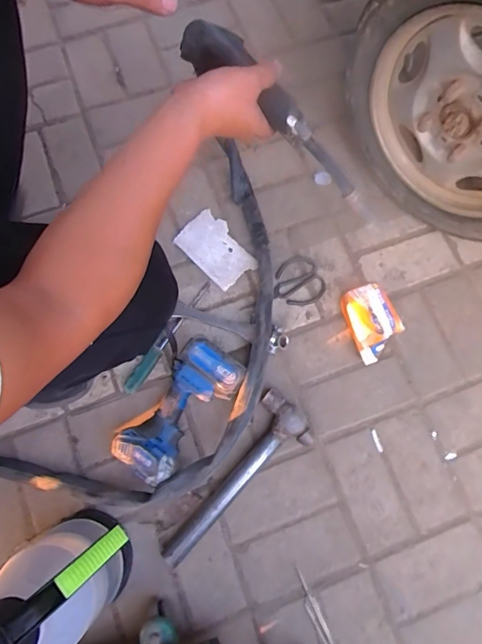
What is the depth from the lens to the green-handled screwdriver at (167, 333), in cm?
75.4
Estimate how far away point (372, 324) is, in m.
0.732
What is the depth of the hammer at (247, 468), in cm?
69.6
